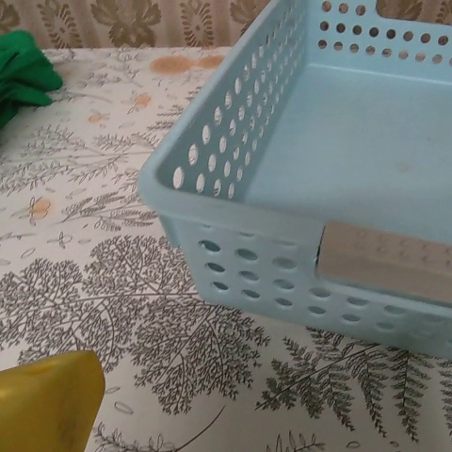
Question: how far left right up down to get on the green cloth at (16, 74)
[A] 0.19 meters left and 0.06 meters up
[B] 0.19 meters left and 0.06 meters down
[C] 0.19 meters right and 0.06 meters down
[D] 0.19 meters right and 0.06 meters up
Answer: [A]

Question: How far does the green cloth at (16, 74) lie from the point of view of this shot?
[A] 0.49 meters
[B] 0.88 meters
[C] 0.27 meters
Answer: [C]

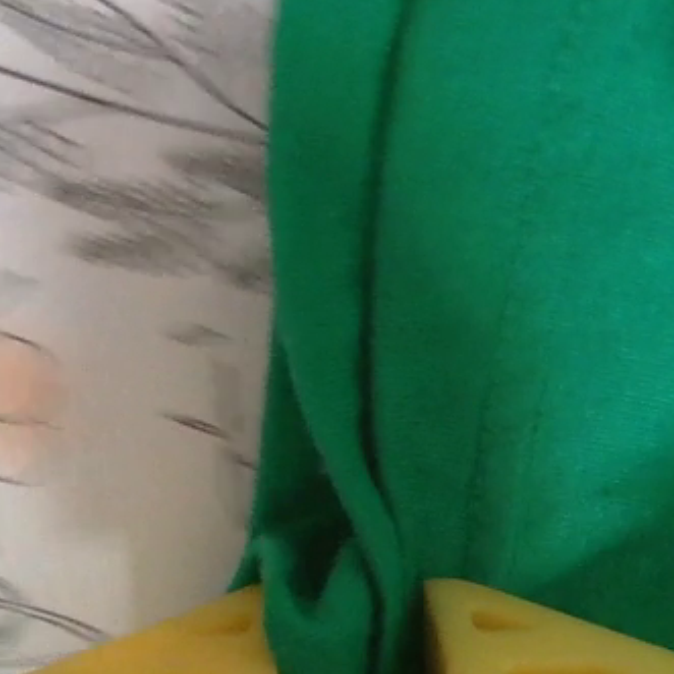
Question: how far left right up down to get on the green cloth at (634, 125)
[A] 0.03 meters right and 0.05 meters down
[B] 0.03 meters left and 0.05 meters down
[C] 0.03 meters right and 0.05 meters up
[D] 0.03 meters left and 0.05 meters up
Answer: [C]

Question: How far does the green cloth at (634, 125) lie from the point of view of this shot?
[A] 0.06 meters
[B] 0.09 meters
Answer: [B]

